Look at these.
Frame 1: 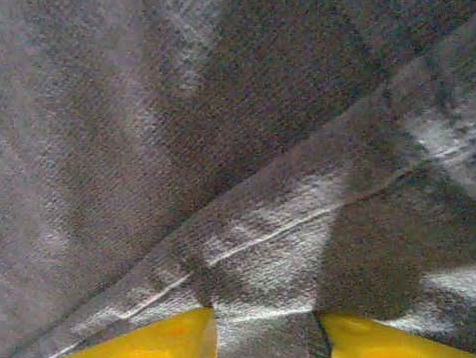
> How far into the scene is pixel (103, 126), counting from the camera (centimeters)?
8.1
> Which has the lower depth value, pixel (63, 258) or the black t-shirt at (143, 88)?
black t-shirt at (143, 88)
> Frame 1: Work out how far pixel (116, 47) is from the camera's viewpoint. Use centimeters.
7.0
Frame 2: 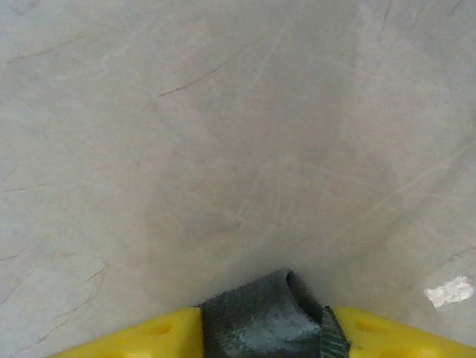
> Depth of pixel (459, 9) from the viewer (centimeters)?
7.2
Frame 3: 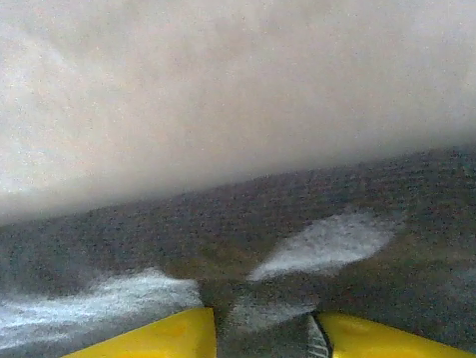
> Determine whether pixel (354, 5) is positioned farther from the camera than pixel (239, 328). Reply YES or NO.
NO
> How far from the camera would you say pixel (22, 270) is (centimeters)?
9.6
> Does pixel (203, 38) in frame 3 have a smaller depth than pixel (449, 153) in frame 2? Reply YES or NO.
YES
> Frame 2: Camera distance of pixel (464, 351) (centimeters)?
6.5
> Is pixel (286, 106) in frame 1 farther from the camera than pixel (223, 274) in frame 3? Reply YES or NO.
NO
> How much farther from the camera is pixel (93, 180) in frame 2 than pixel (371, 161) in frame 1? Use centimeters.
2.3
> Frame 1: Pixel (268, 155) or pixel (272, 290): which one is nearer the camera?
pixel (268, 155)
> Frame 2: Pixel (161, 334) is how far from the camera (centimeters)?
7.7
